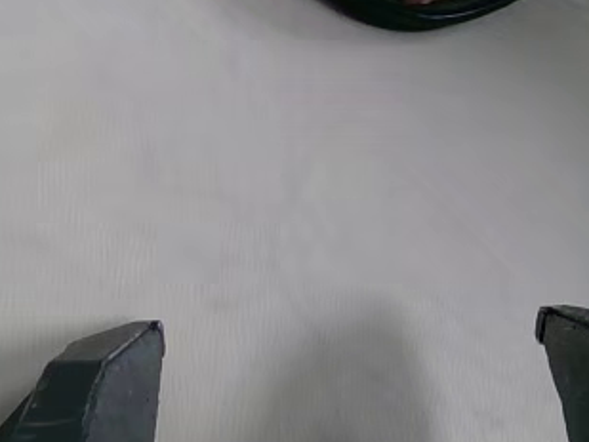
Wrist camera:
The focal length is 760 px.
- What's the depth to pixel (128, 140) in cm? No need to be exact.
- 13 cm
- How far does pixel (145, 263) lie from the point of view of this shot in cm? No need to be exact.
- 12 cm
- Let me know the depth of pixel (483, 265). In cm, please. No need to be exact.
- 15 cm
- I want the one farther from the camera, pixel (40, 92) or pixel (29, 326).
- Pixel (40, 92)
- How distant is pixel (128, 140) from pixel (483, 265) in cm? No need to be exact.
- 7 cm
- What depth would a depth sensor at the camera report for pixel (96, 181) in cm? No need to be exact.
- 13 cm
